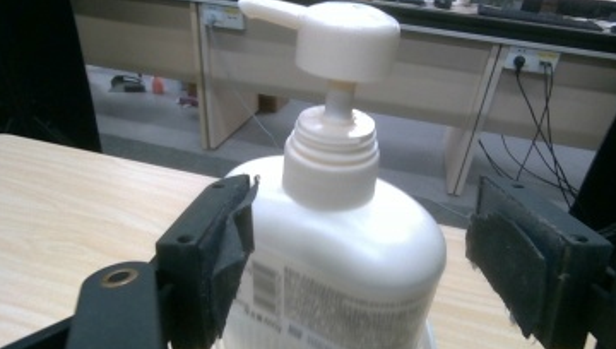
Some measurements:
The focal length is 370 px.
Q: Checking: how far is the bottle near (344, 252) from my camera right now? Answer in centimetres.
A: 12.8 cm.
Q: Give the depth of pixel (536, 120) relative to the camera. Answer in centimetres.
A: 133.6 cm.
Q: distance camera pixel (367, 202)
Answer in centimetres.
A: 13.9 cm.
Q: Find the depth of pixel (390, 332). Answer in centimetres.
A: 13.5 cm.
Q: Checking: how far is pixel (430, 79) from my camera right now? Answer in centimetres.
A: 138.7 cm.
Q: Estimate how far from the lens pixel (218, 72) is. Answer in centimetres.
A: 167.7 cm.
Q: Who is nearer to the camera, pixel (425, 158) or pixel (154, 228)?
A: Pixel (154, 228).
